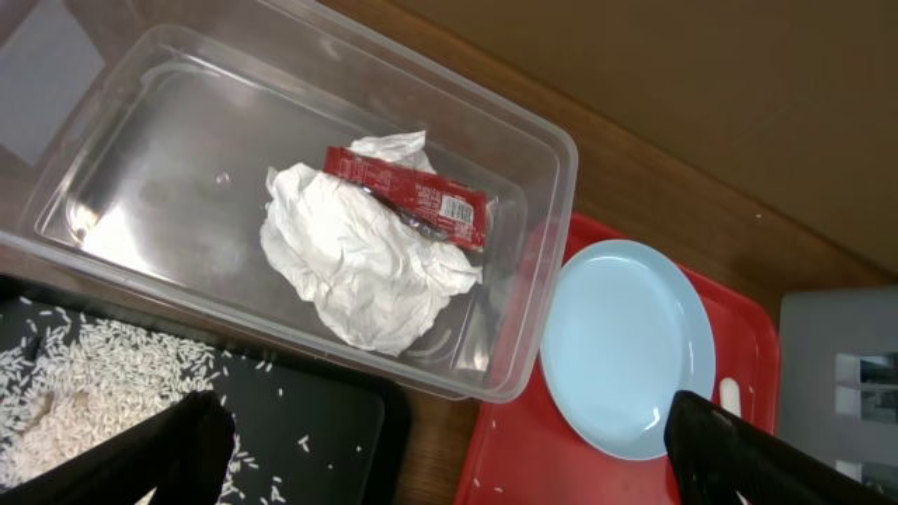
For the fingers to line up with the black tray at pixel x=341, y=406, the hand should shift 3.0 inches left.
In the tool frame, the red tray at pixel x=531, y=465 is offset from the fingertips by 2.5 inches right, 9.1 inches down and 6.9 inches forward.
Along where the gripper points, the separation between its tips and the black tray at pixel x=341, y=406 is 6.5 inches.
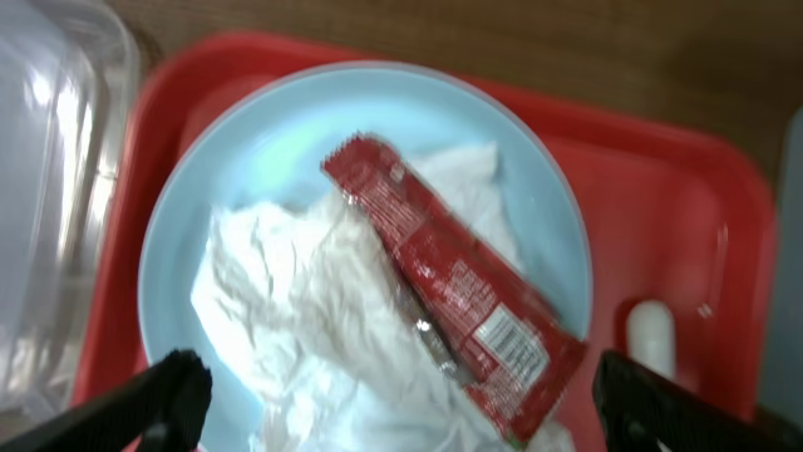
For the fingers to line up with the red tray at pixel x=673, y=193, the hand should shift 5.4 inches right.
Along where the gripper points, the separation between its tips and the red tray at pixel x=673, y=193 is 4.7 inches.
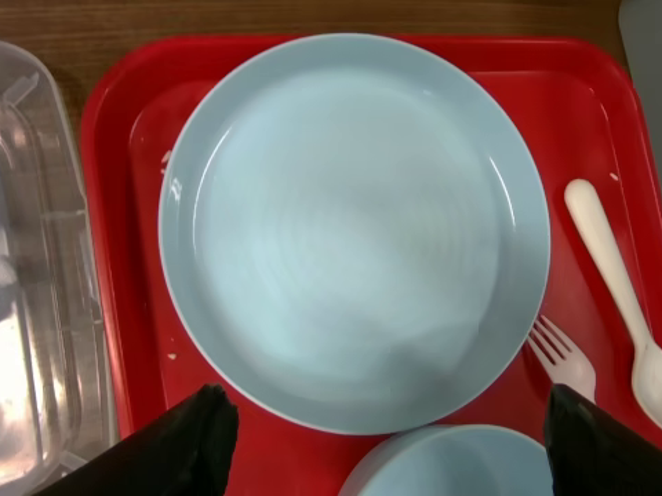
For the fingers to line up with the fork at pixel x=566, y=364, the hand should shift 3.7 inches right.
Along where the gripper points, the separation between its tips and the red tray at pixel x=557, y=83 is 8.5 inches.
